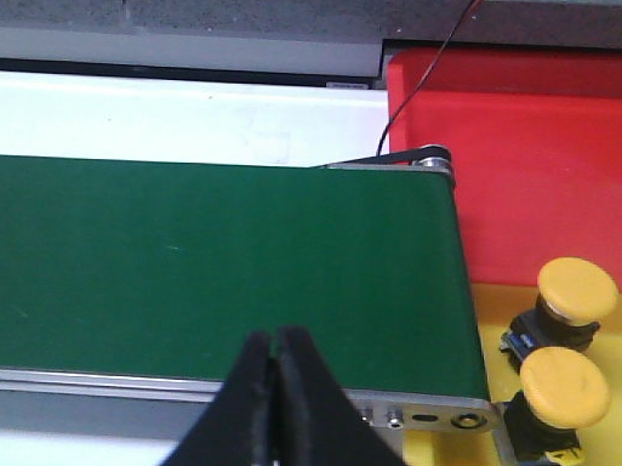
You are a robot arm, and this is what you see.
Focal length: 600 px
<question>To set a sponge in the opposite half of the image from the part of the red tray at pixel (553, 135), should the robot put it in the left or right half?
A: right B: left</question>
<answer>B</answer>
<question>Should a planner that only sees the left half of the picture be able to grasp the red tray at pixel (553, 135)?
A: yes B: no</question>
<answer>B</answer>
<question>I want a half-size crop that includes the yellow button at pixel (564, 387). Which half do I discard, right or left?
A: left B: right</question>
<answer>A</answer>
